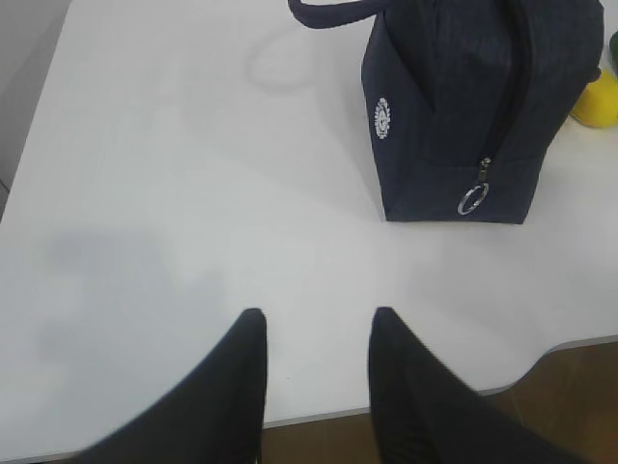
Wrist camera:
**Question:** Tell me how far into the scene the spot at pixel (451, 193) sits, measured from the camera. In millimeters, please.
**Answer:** Estimated at 414 millimeters.

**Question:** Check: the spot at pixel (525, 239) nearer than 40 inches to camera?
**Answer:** yep

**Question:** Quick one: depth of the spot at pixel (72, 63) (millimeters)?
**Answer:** 587 millimeters, roughly.

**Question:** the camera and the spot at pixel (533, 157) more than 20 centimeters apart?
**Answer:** yep

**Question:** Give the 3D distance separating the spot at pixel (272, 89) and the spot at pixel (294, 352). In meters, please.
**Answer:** ~0.305 meters

